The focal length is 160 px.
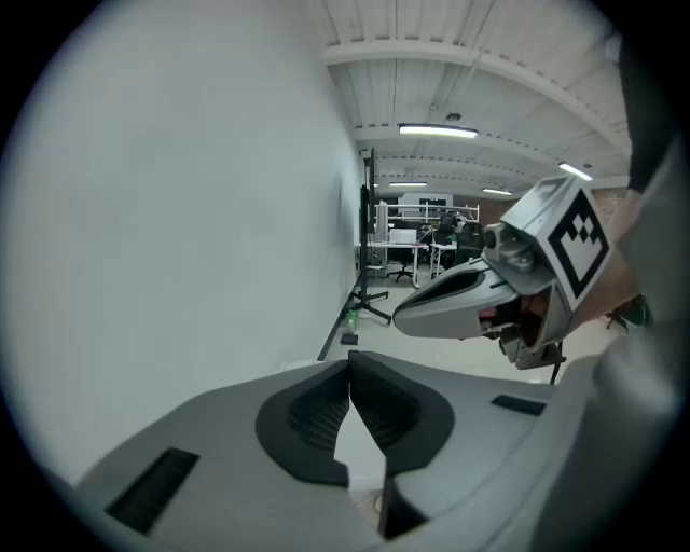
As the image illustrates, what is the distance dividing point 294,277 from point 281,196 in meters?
0.394

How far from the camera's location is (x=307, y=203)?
2.936 feet

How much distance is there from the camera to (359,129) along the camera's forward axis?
7.408 feet

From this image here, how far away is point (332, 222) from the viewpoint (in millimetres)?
1367

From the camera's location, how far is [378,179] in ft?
13.281

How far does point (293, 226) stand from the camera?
76.8 cm

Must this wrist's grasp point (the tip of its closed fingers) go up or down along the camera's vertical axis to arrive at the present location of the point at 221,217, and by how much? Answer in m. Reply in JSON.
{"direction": "up", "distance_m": 0.219}

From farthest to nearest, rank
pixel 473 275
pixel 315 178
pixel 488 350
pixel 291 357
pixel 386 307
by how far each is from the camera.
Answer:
pixel 386 307 → pixel 488 350 → pixel 315 178 → pixel 291 357 → pixel 473 275

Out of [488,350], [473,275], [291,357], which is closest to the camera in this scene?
[473,275]

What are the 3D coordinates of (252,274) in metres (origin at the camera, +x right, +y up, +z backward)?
(-0.326, 0.004, -0.524)

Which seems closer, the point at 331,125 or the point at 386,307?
the point at 331,125

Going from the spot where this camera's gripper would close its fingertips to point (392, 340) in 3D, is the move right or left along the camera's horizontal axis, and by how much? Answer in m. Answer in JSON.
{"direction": "right", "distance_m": 0.429}

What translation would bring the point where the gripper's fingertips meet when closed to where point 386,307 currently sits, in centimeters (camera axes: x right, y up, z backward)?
(49.9, -35.3, -187.1)

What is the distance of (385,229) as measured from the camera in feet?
8.820

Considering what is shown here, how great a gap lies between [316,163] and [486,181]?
209.26 inches

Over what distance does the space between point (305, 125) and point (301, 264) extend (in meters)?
0.837

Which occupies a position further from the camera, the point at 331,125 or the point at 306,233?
the point at 331,125

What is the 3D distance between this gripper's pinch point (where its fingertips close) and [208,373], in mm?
502

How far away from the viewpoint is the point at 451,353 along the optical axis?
1.208 meters

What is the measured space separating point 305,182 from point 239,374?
96.2cm

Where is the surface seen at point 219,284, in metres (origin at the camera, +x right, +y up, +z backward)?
(-0.359, -0.025, -0.393)

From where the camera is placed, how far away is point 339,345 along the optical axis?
54.12 inches

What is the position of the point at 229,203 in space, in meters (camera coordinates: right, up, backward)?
(-0.346, 0.214, -0.398)

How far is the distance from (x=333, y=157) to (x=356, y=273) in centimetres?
175.5

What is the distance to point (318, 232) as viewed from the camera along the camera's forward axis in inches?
42.48

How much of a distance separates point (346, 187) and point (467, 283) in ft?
6.426

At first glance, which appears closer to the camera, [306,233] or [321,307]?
[306,233]
